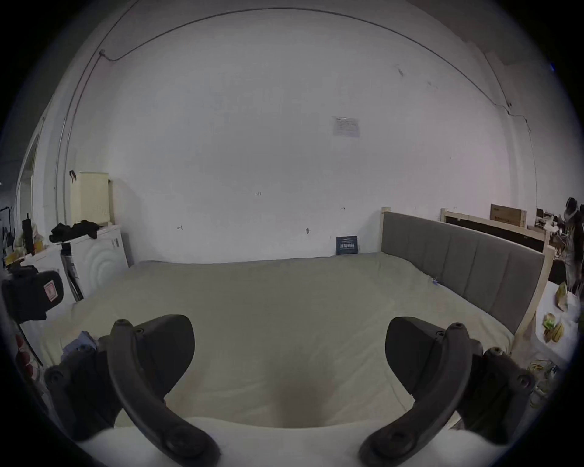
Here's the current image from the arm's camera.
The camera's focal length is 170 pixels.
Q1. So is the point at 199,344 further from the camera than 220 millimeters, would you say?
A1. Yes.

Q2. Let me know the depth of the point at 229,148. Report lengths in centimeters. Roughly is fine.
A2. 108 centimeters.

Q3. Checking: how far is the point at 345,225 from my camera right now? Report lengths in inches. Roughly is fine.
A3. 50 inches.

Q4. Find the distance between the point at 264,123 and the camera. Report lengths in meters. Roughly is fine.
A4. 1.06 meters.

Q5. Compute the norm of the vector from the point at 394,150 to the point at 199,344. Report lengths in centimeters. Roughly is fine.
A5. 173 centimeters.

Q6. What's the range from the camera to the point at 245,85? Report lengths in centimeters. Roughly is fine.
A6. 97 centimeters.

